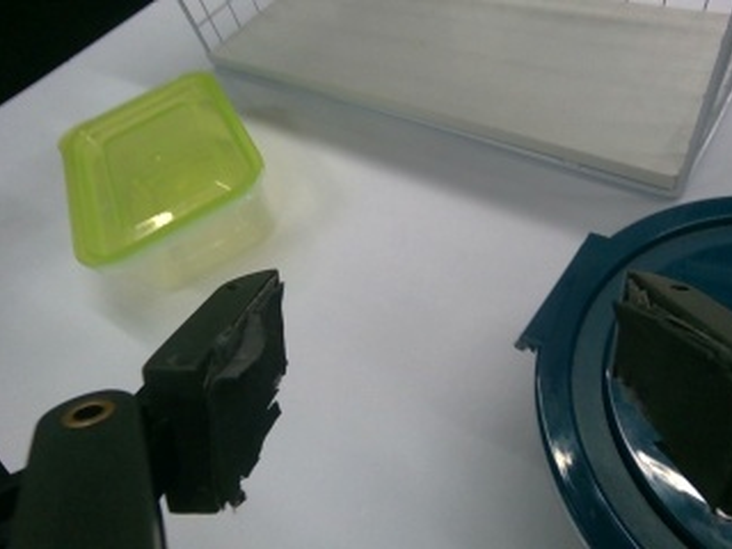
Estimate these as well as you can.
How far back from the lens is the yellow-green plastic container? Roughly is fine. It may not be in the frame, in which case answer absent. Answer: 0.32 m
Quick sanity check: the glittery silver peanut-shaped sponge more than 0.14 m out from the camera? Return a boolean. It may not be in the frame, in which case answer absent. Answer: absent
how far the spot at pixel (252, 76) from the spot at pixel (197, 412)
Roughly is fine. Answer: 0.41 m
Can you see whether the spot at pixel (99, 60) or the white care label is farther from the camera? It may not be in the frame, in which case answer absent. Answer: absent
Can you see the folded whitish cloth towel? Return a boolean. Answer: false
